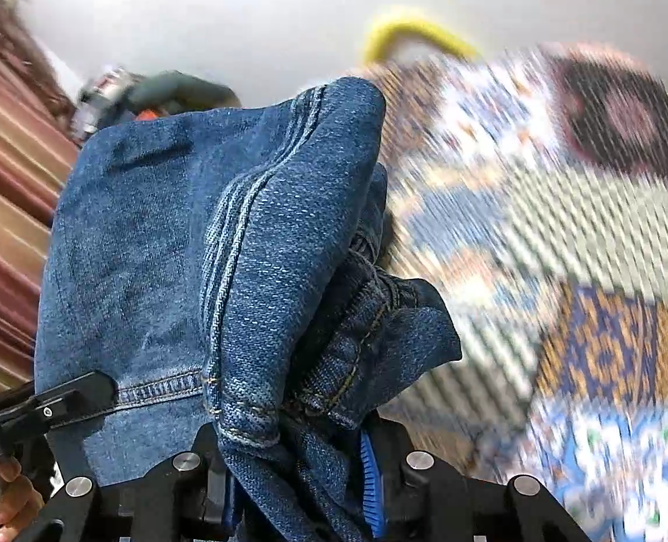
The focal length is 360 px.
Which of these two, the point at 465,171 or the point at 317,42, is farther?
the point at 317,42

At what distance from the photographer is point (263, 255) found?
83 mm

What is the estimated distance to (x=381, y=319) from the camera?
0.101 meters

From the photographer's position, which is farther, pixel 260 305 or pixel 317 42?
pixel 317 42

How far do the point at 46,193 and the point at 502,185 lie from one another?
6.053 feet

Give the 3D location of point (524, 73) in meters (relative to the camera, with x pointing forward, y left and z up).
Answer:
(0.456, -0.312, 0.323)

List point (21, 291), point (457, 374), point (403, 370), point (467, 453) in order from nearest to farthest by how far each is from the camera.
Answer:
point (403, 370), point (467, 453), point (457, 374), point (21, 291)

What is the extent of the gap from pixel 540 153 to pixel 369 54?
1.045m

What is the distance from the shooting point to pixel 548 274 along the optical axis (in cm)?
31.3

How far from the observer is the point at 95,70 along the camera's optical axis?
1454 millimetres

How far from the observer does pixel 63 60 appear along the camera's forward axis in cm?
139.0

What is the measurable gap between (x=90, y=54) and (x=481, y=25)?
1.889 meters

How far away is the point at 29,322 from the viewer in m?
1.228

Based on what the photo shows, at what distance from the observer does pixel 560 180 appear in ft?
1.256

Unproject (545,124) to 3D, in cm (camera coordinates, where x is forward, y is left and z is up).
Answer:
(43.0, -31.3, 22.0)

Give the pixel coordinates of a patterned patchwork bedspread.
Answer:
[599, 293]

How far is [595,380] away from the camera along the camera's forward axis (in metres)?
0.251
